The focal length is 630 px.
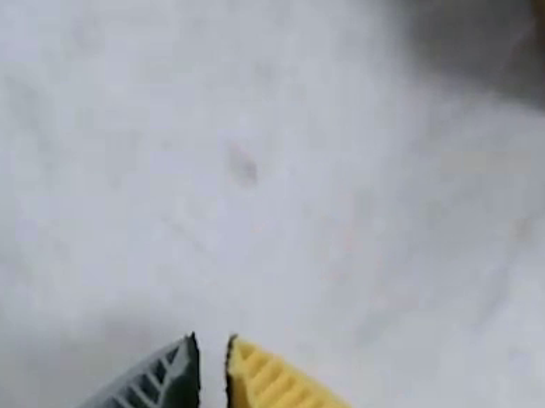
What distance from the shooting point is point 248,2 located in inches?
7.15

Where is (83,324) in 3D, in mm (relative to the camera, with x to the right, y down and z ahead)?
(-49, 31, 161)

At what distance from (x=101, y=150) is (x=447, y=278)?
9.7 centimetres

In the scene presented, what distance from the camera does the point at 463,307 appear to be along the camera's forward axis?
0.504ft

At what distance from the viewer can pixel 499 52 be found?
174 mm

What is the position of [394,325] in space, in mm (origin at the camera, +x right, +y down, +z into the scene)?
(30, 30, 154)

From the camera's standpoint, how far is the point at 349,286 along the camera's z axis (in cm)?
15.8

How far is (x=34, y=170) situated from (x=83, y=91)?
1.03 inches

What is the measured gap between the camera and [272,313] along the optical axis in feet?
0.52

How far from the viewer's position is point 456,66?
174mm

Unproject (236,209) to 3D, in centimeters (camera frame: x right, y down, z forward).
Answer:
(-1.0, 0.1, 16.6)

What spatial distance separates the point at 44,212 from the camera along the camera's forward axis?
0.558 feet

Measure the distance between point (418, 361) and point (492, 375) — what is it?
17mm

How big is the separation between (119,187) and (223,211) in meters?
0.03

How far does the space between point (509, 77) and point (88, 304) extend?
4.92 inches

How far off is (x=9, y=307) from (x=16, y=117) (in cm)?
5.4

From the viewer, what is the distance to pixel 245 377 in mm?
113

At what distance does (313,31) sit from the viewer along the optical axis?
178 millimetres
